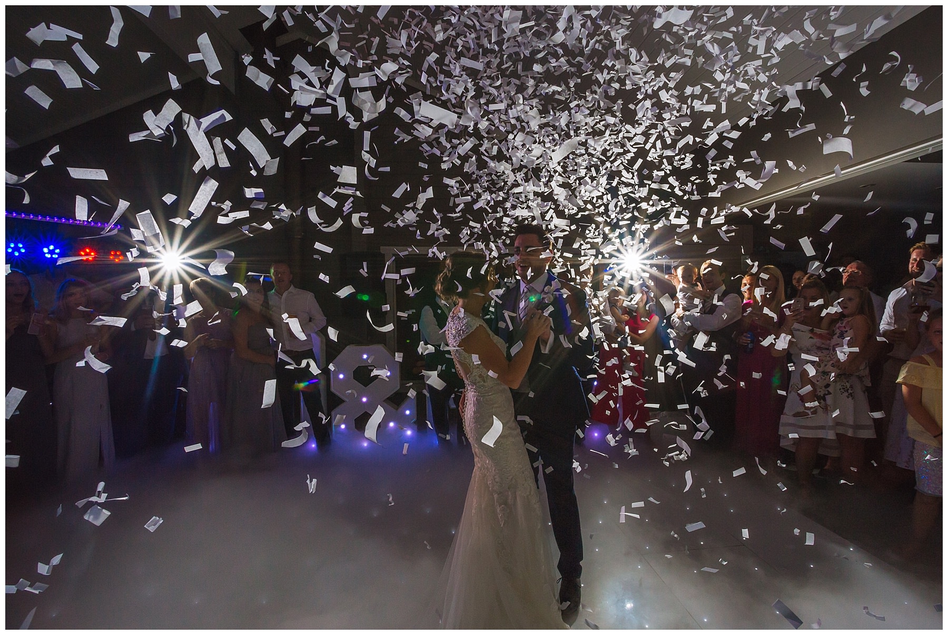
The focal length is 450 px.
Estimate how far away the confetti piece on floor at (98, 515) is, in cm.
273.6
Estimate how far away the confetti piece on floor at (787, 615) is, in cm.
186.7
